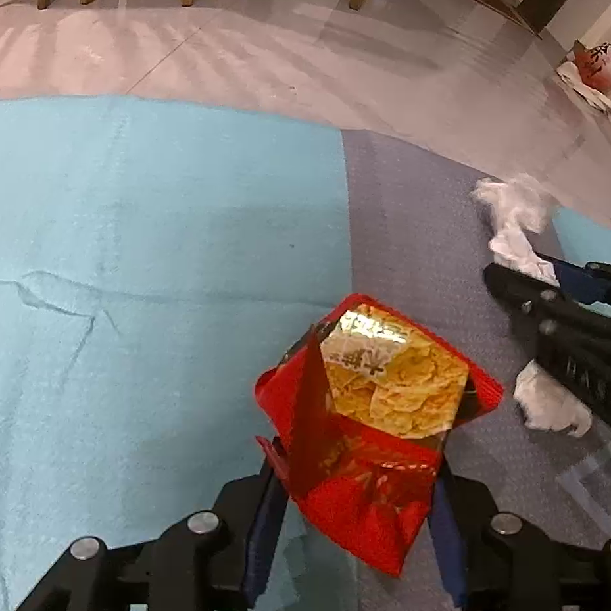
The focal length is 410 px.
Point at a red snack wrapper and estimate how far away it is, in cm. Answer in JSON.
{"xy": [362, 483], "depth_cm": 9.7}
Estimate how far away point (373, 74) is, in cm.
86.3
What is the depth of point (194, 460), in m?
0.119
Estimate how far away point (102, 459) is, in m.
0.108
